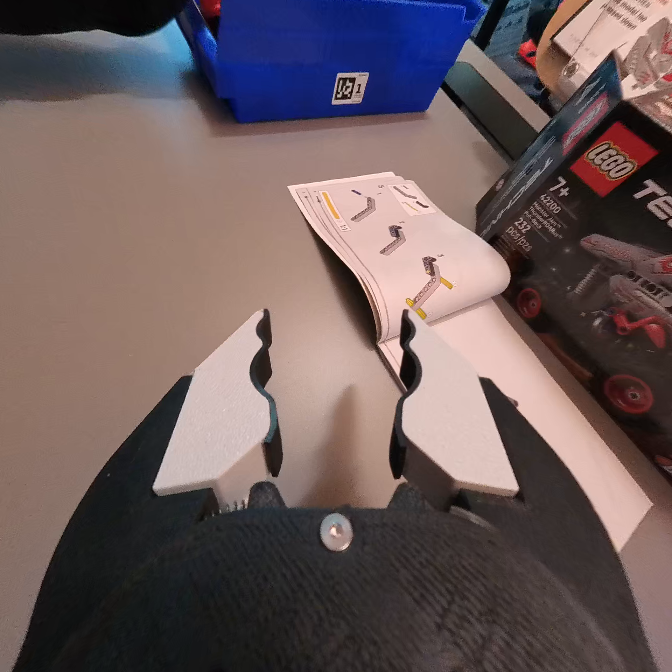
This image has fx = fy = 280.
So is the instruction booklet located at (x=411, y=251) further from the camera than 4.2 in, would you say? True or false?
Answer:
true
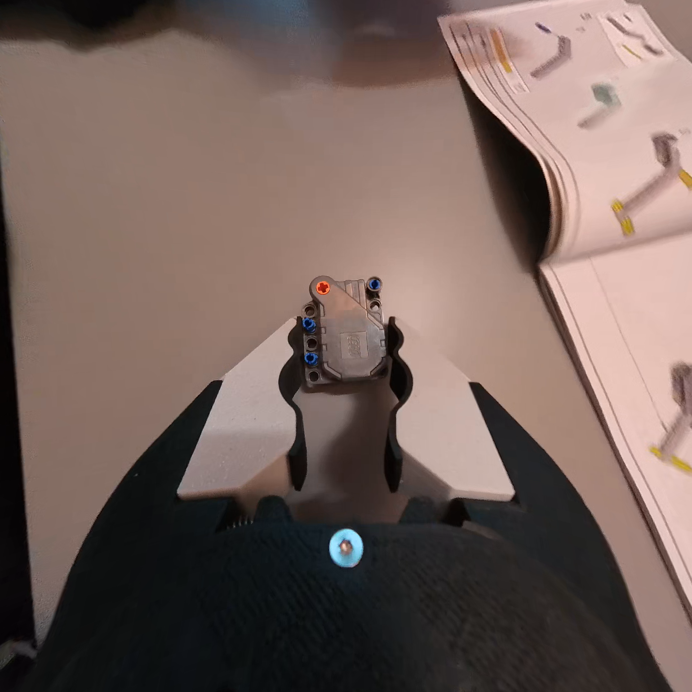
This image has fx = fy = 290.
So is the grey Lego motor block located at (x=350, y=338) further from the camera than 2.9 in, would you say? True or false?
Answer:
true
